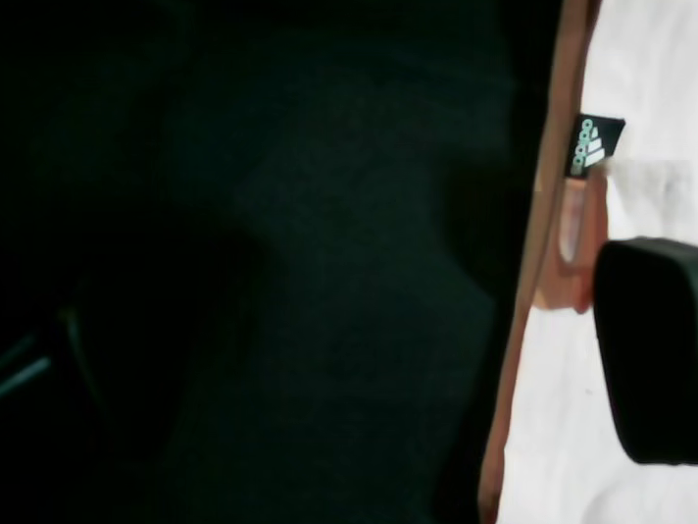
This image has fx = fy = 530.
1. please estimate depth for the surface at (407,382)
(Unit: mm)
177 millimetres or so.
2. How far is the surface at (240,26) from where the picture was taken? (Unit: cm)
The depth is 17.1 centimetres.
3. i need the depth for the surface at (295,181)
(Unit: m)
0.174 metres, roughly.
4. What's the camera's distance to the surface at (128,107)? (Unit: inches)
6.7 inches from the camera.
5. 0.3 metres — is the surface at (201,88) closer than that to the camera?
yes
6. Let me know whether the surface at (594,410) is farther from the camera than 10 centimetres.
yes
